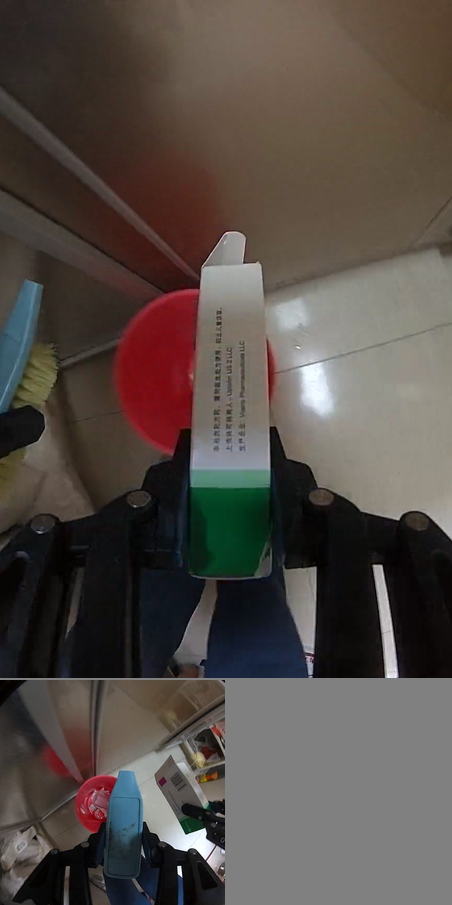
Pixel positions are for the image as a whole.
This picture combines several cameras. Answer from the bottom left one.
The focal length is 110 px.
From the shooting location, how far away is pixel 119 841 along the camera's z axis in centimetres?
8.6

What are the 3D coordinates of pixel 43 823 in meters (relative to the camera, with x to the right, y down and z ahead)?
(-0.416, 0.179, 0.509)

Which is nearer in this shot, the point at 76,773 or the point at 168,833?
the point at 76,773

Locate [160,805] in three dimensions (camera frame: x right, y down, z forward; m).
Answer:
(0.312, 0.087, 0.643)

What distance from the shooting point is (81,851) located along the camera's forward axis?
65mm

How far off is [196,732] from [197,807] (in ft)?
2.39

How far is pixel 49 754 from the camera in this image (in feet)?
0.41

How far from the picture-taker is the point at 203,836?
697mm

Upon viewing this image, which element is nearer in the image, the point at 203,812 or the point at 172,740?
the point at 203,812

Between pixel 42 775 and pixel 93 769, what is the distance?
0.20 metres

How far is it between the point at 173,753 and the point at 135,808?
2.791 ft

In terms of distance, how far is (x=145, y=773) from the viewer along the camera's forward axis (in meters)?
0.65

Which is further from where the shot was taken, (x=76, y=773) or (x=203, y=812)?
(x=76, y=773)

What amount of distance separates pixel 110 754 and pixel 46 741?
0.22m

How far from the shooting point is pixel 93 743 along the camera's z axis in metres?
0.19

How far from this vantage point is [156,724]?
0.23 metres

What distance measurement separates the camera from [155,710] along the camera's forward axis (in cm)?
15.1
